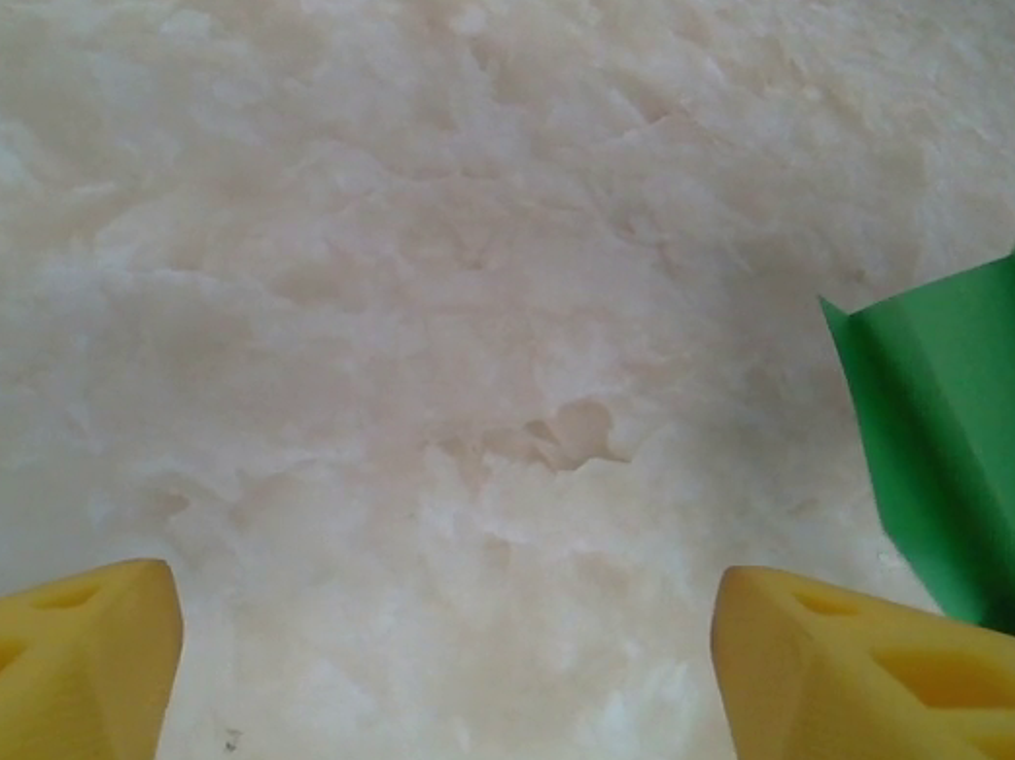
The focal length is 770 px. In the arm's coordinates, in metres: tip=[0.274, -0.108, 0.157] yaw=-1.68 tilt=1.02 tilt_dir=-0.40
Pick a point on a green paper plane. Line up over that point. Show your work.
Green paper plane: pixel (979, 436)
Where the gripper would land: (221, 677)
Offset right in the image ≈ 0.183 m
Offset up in the image ≈ 0.061 m
Image right, in the arm's axes = (cos(yaw), sin(yaw)) = (cos(-1.68), sin(-1.68)) = (-0.109, -0.994)
Image up, in the arm's axes = (-sin(yaw), cos(yaw)) = (0.994, -0.109)
Move = offset right × image right + offset up × image up = 0.183 × (-0.109, -0.994) + 0.061 × (0.994, -0.109) = (0.041, -0.189) m
Goal = tip + move = (0.274, -0.108) + (0.041, -0.189) = (0.315, -0.297) m
Length of the move = √(0.041² + (-0.189)²) = 0.193 m
Lined up before the move (within 0.02 m)? 0.193 ≥ 0.02, so no
